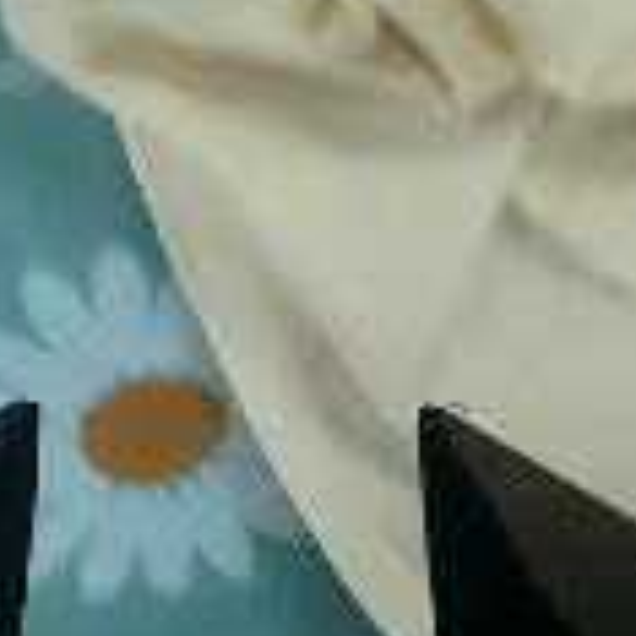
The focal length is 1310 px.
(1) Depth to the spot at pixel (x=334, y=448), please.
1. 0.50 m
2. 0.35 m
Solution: 2. 0.35 m
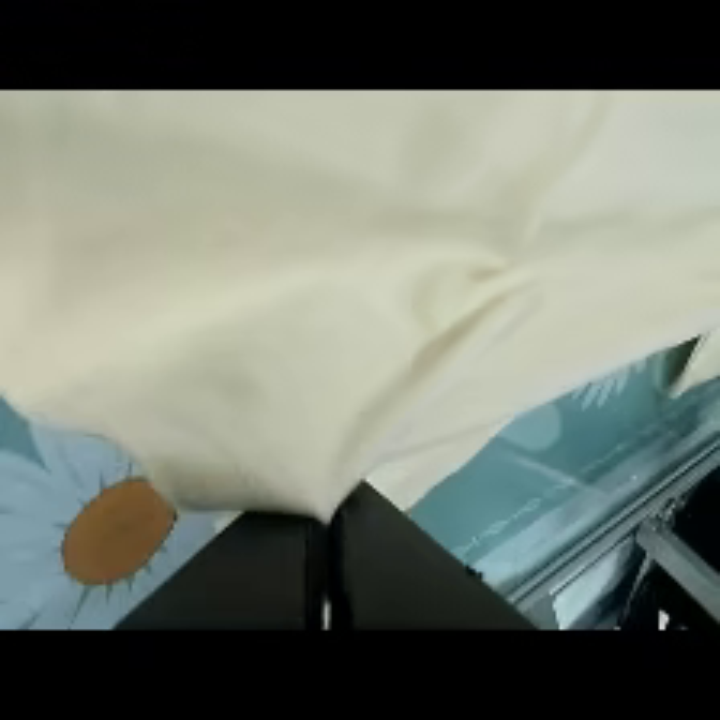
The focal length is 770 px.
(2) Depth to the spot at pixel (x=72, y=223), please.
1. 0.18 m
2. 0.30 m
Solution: 1. 0.18 m
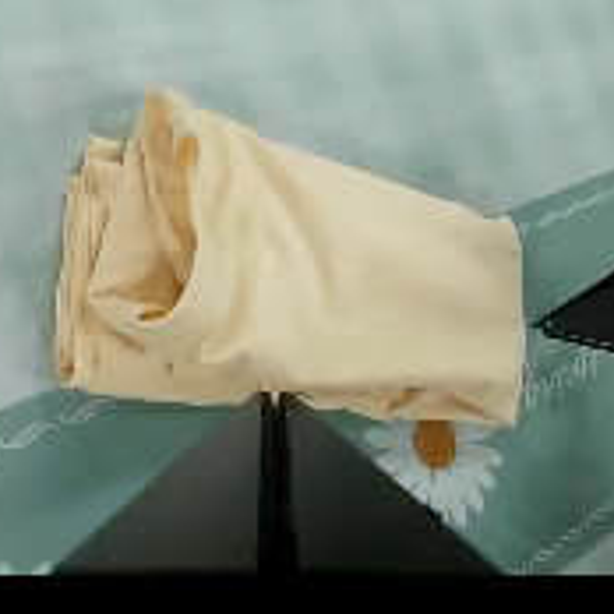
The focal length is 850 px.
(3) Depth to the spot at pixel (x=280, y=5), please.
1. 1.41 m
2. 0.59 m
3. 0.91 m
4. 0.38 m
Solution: 2. 0.59 m
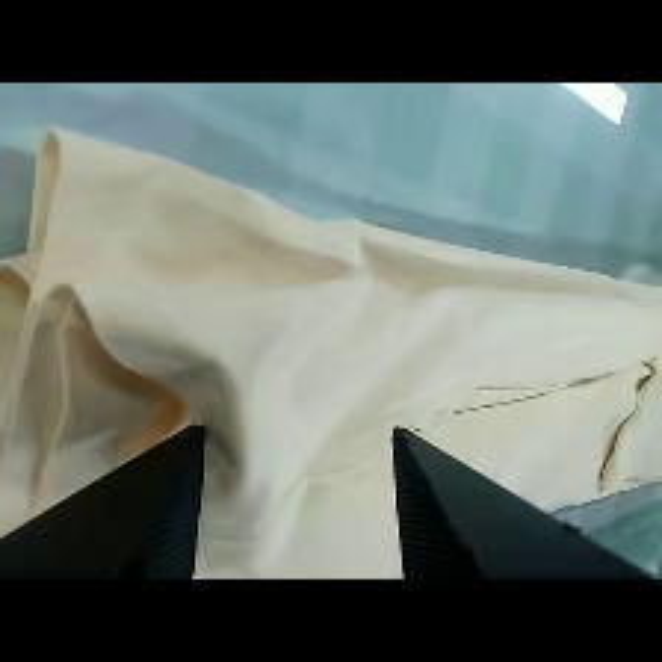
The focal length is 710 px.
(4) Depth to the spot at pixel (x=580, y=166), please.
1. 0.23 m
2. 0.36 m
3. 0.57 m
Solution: 2. 0.36 m
